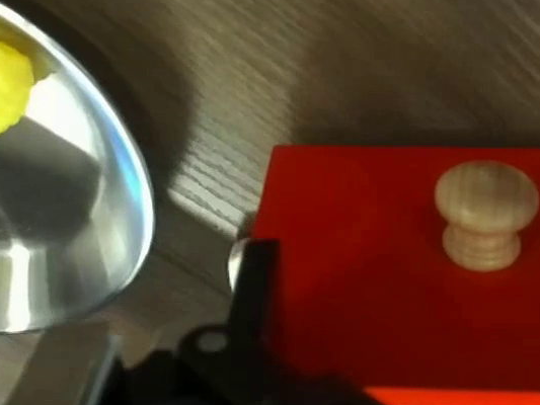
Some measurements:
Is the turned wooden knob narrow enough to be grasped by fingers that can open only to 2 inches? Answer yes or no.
yes
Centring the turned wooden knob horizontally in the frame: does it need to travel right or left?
left
